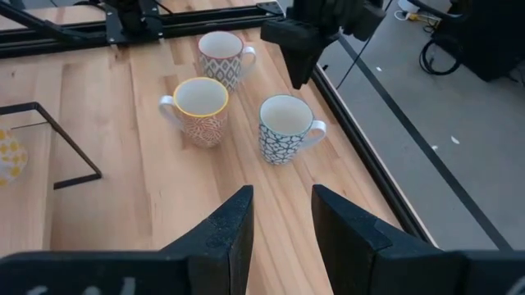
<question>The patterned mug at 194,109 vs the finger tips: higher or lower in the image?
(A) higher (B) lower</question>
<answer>A</answer>
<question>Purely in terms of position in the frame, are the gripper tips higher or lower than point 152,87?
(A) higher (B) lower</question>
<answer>B</answer>
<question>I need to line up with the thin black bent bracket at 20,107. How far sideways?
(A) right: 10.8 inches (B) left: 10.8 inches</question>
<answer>B</answer>
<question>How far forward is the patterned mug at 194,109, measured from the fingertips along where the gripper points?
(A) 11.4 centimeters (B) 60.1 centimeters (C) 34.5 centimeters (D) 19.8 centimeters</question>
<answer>C</answer>
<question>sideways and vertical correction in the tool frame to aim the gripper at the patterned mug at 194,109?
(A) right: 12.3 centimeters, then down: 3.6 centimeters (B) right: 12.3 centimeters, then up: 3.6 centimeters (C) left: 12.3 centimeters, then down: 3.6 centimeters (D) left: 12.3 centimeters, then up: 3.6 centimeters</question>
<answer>C</answer>
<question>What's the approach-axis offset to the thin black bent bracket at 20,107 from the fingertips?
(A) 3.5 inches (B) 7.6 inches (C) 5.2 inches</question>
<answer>B</answer>
